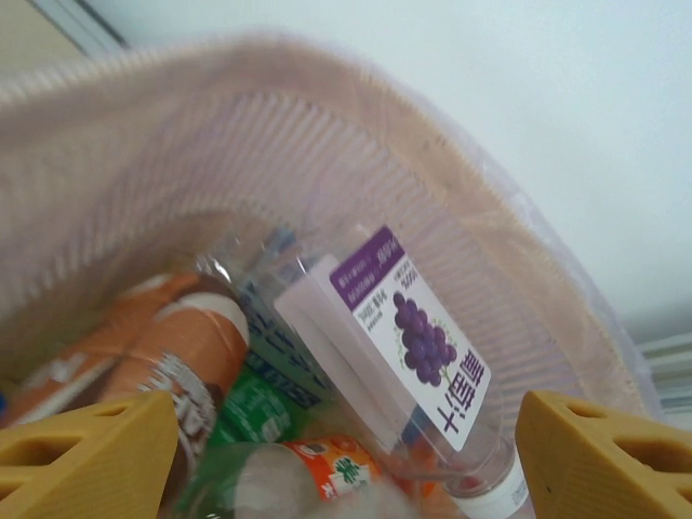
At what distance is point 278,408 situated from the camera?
22.7 cm

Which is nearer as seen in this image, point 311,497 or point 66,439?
point 66,439

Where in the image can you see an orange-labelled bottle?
(163, 346)

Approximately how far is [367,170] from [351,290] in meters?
0.056

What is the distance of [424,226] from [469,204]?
0.024 metres

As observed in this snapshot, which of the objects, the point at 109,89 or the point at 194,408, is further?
the point at 194,408

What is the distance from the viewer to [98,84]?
100mm

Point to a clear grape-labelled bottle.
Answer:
(411,346)

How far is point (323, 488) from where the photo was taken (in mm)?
169

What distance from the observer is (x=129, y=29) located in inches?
20.72

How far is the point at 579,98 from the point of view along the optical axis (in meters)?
0.344

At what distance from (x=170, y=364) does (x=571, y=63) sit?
35.8 cm

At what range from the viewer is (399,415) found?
177 mm

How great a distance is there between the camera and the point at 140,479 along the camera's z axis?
8.0 centimetres

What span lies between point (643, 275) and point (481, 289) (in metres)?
0.295

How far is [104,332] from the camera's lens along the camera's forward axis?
0.484 ft

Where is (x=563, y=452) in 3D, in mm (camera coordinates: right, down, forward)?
(39, 35, 76)

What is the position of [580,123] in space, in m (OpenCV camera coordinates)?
(0.199, -0.112, 0.355)

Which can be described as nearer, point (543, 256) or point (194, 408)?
point (194, 408)
